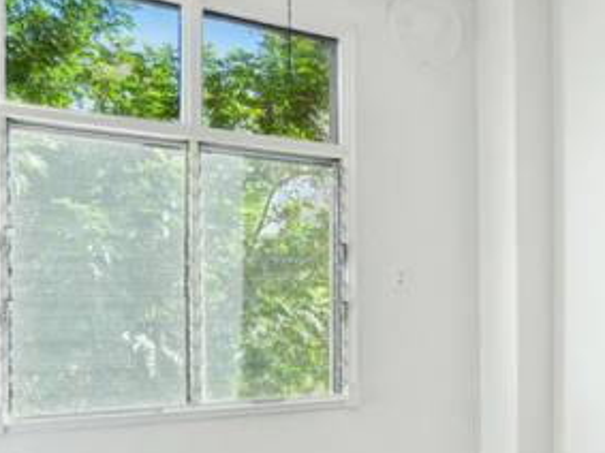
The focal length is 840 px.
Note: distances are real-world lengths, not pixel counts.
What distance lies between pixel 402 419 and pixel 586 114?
1.75m

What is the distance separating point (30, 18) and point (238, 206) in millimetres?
1051

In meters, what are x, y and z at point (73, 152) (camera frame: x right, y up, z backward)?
(-0.86, 0.27, -3.55)

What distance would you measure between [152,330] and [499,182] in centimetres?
185

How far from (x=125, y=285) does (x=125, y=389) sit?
42cm

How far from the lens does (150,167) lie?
144 inches

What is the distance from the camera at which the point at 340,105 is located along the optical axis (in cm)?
407

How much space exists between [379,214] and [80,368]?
1510mm

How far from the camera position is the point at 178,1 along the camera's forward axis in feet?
12.4

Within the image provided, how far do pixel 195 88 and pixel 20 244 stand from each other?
96 cm

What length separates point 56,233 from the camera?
3.48 meters

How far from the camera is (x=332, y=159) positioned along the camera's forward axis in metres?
4.01

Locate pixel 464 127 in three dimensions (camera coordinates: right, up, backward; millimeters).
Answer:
(852, 508, -4351)

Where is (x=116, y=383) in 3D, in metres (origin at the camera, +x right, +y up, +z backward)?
(-0.72, -0.64, -3.51)

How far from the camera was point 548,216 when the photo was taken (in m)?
4.20

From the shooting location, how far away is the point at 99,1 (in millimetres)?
3681

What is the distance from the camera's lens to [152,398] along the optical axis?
3570mm

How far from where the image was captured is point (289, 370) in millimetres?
3852
